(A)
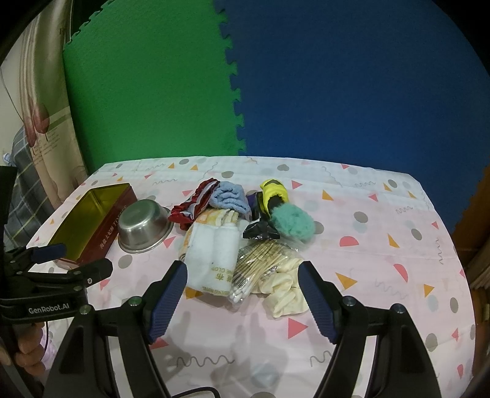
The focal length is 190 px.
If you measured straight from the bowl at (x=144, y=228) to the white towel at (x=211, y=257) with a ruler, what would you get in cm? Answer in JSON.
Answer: {"result_cm": 16.7}
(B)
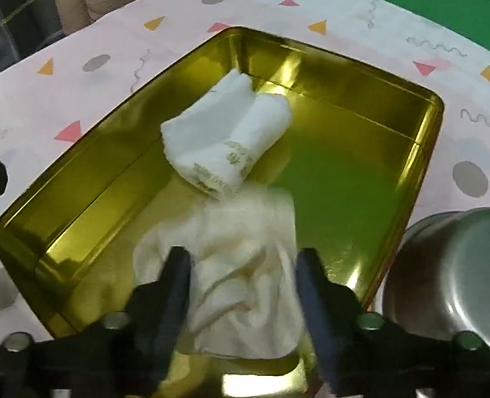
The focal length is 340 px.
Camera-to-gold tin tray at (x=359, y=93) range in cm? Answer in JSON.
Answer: {"result_cm": 22.5}
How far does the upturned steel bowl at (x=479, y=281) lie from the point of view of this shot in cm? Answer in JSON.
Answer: {"result_cm": 12.7}
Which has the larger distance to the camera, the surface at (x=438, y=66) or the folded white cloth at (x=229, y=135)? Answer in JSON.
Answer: {"result": "surface at (x=438, y=66)"}
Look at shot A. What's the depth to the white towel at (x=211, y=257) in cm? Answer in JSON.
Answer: {"result_cm": 20.6}
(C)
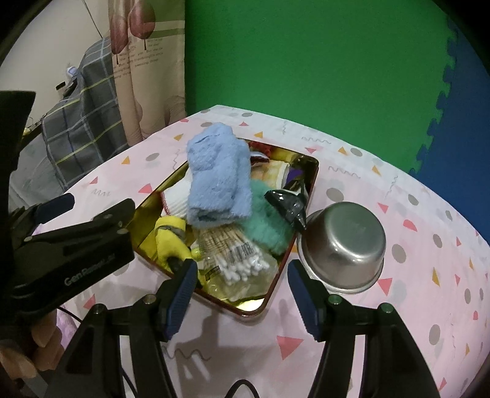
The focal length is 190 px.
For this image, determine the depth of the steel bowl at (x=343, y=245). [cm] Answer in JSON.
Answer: {"result_cm": 17.2}
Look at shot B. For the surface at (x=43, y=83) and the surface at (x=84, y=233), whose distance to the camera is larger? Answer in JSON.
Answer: {"result": "surface at (x=43, y=83)"}
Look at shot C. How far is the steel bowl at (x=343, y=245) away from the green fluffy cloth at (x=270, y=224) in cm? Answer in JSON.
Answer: {"result_cm": 8.1}
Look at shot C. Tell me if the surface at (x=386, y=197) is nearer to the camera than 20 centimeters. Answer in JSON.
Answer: {"result": false}
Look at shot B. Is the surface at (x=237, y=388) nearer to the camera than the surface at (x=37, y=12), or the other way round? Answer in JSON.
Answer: {"result": "surface at (x=237, y=388)"}
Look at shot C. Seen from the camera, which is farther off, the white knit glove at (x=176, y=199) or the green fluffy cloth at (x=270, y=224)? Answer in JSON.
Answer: {"result": "white knit glove"}
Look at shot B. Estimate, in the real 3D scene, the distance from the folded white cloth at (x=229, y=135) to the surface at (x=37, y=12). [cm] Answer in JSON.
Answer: {"result_cm": 69.5}
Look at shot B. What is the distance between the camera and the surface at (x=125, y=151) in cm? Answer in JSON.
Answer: {"result_cm": 21.7}
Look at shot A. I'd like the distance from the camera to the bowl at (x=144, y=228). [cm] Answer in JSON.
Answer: {"result_cm": 29.8}
